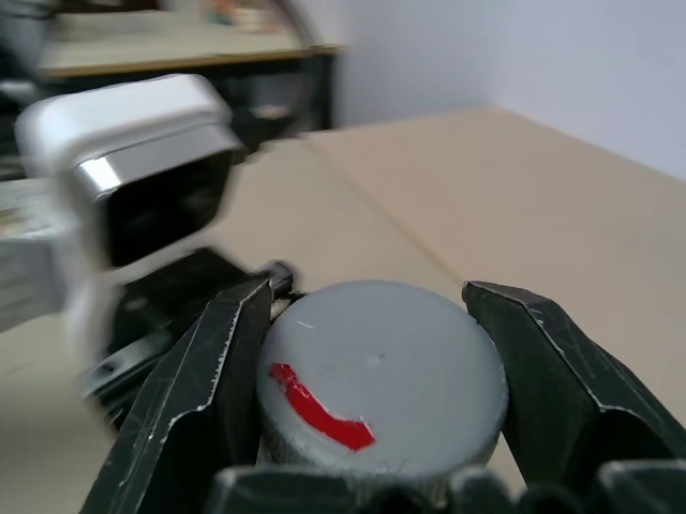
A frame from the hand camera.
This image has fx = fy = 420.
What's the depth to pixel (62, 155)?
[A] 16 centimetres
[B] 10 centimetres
[B] 10 centimetres
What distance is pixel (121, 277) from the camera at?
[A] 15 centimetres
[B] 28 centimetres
[A] 15 centimetres
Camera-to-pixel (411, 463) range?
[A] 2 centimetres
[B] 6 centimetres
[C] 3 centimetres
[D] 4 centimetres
[B] 6 centimetres
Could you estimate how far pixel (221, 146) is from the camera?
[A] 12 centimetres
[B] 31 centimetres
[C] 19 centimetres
[A] 12 centimetres
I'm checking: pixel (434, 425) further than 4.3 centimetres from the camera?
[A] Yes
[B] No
[A] Yes
